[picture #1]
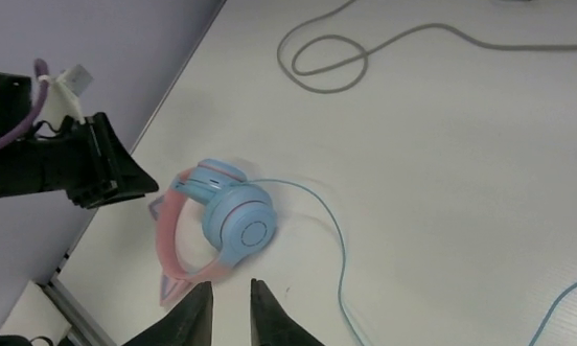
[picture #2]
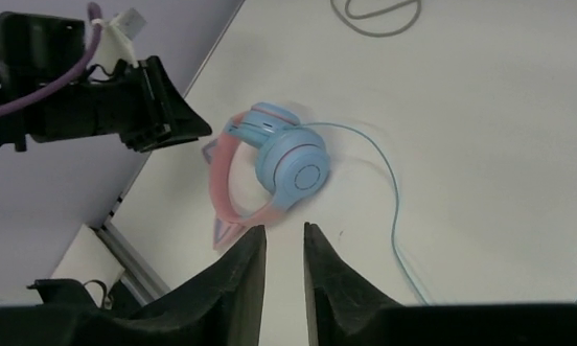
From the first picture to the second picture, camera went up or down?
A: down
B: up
A
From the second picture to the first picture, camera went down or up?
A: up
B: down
A
